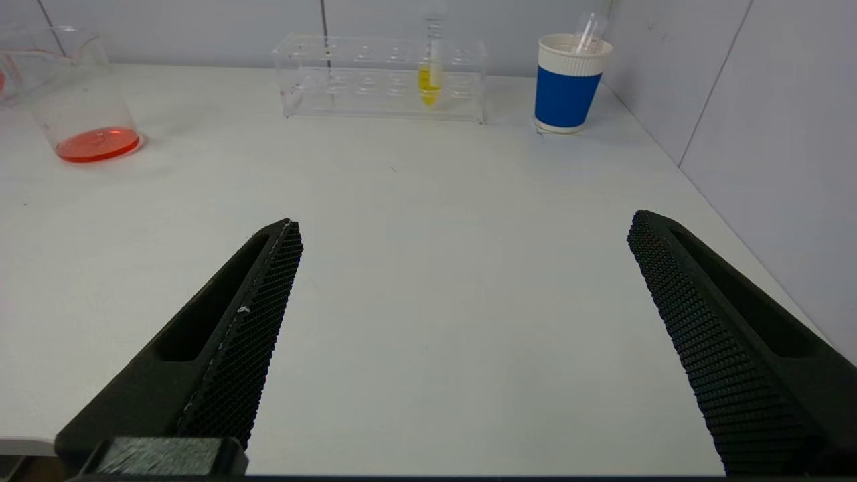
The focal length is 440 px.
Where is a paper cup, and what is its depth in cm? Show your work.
Location: (570, 71)
Edges: (568, 133), (575, 53)
Span in the image = √((575 − 568)² + (133 − 53)²) = 80 px
Real span ≈ 8.9 cm
Distance = focal length × real span / span in the image = 440 × 8.9 / 80 = 49.0 cm
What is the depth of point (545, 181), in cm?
42.0
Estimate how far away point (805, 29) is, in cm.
29.7
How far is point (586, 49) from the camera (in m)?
0.478
